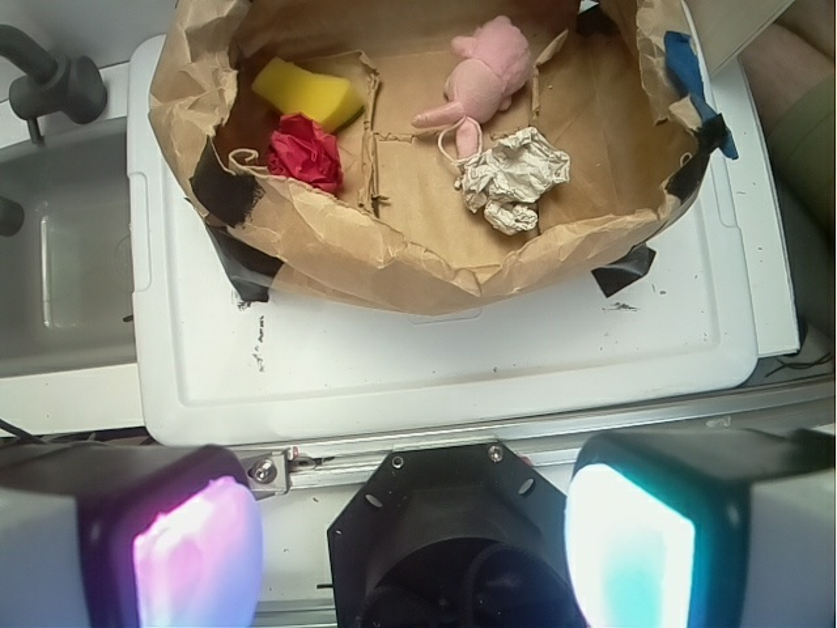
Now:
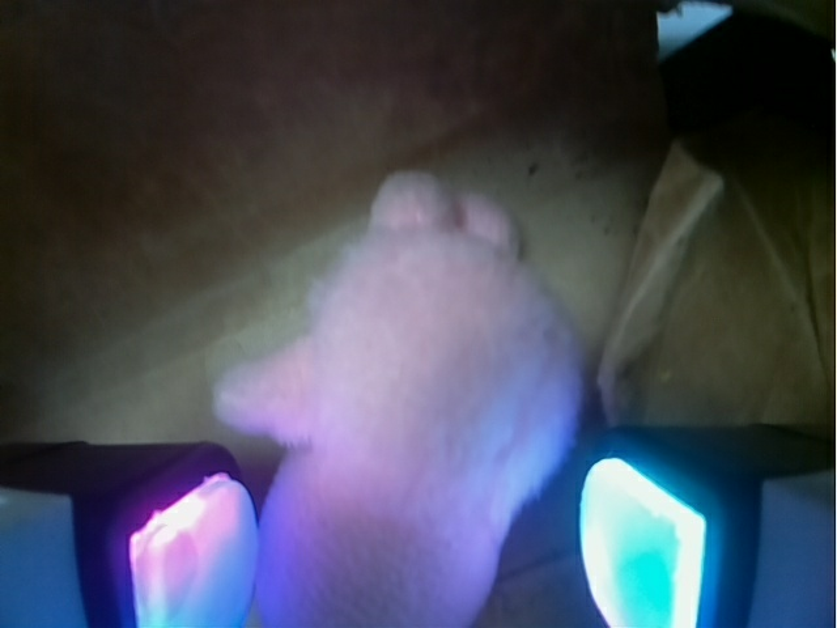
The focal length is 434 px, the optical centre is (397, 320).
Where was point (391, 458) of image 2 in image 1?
[488, 54]
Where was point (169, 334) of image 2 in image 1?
[411, 44]
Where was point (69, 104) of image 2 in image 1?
out of view
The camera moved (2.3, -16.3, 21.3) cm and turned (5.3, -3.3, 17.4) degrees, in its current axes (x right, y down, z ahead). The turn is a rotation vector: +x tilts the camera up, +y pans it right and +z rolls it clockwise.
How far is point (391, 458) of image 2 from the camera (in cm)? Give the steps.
Match in image 1: (488, 54)
Lens distortion: too large to triangulate
Depth by eye: about 5.0 cm
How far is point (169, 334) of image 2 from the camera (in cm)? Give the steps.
Match in image 1: (411, 44)
Lens distortion: too large to triangulate
Depth by eye: about 9.3 cm
